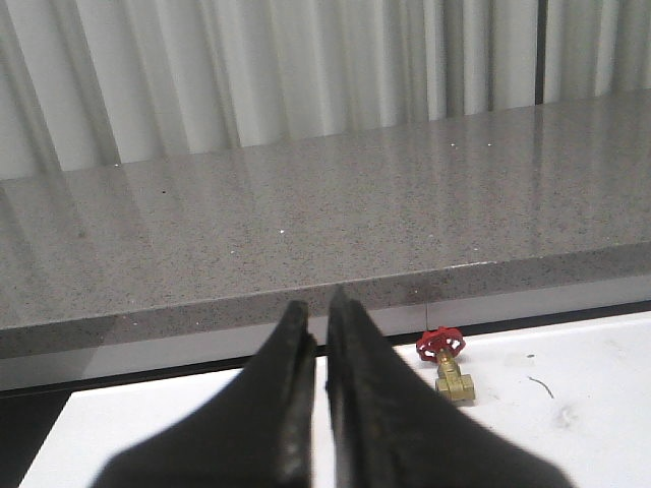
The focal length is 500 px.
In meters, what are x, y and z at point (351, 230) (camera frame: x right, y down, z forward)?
(0.033, 0.012, 0.663)

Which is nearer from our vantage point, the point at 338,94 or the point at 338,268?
the point at 338,268

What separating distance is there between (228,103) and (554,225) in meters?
0.774

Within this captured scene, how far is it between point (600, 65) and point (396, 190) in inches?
26.11

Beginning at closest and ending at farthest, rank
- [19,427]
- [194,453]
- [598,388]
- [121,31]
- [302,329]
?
[194,453] → [302,329] → [598,388] → [19,427] → [121,31]

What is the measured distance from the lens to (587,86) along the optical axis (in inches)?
44.57

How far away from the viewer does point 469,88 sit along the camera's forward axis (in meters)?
1.115

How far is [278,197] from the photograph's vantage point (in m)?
0.812

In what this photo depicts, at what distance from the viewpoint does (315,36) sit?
1.038 metres

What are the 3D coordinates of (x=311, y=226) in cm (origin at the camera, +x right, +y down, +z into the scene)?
(-2.0, 0.7, 69.1)

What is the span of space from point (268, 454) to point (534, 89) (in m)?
1.199

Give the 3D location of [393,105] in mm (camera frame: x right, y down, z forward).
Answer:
(150, -261, 1119)

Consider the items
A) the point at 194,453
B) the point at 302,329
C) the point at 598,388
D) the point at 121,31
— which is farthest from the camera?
the point at 121,31

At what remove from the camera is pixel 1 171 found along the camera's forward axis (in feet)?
3.770

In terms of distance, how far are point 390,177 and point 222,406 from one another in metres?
0.770

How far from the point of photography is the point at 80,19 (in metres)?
1.018

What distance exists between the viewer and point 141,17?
1036 millimetres

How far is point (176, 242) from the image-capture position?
0.704 meters

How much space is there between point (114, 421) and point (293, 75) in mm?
803

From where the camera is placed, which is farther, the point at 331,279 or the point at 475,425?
the point at 331,279

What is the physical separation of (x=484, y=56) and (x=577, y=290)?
0.694 metres

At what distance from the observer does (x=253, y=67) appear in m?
1.072

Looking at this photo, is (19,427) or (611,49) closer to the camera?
(19,427)
